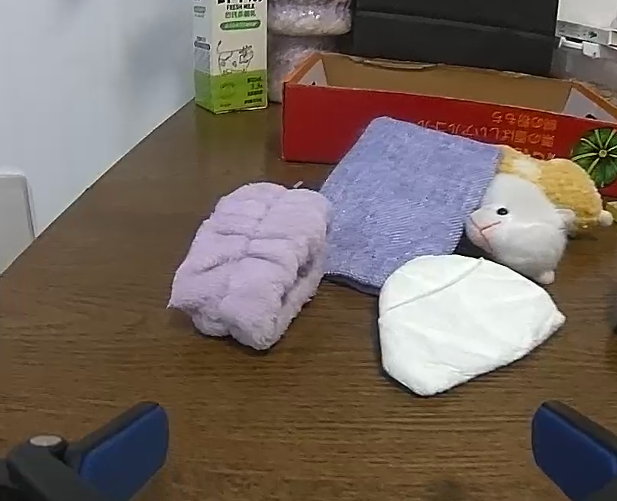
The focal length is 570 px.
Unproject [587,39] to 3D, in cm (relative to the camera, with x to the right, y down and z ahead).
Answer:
(35.1, -27.4, 63.0)

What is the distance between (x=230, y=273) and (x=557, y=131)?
1.105 ft

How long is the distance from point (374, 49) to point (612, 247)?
1.339 ft

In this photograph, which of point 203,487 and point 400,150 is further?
point 400,150

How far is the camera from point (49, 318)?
0.923 feet

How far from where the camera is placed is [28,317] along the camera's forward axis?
11.06 inches

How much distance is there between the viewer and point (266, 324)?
24.7 cm

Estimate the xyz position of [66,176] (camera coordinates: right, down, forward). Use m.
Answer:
(-0.413, -0.128, 0.906)

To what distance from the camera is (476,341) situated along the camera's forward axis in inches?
10.08

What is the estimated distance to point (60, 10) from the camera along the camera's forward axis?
78.0 cm

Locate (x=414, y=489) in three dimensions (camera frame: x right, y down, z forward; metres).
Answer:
(0.038, 0.087, 0.192)

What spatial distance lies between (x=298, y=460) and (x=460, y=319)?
10.8cm

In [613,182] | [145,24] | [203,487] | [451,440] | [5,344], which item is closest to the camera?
[203,487]

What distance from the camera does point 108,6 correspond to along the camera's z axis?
775 millimetres

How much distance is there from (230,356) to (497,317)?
0.431 ft

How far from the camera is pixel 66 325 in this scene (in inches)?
10.89

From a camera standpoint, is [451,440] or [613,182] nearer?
[451,440]

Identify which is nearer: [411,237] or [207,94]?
[411,237]

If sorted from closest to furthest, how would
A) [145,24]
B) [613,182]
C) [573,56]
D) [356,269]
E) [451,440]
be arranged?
1. [451,440]
2. [356,269]
3. [613,182]
4. [573,56]
5. [145,24]

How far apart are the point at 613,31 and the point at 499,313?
517 millimetres

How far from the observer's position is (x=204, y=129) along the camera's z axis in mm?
601

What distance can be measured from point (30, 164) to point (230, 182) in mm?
618

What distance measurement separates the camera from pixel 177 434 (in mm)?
215
